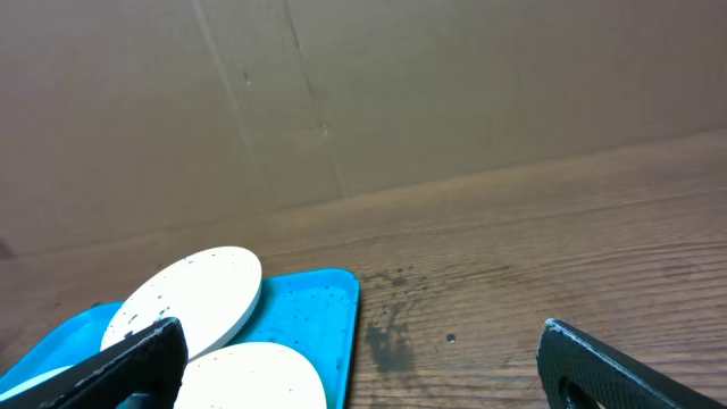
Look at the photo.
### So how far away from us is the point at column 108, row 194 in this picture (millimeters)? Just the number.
729

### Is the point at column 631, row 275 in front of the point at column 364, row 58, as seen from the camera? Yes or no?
yes

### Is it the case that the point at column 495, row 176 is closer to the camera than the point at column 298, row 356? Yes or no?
no

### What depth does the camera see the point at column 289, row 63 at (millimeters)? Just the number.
557

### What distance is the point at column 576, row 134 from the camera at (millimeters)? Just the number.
534

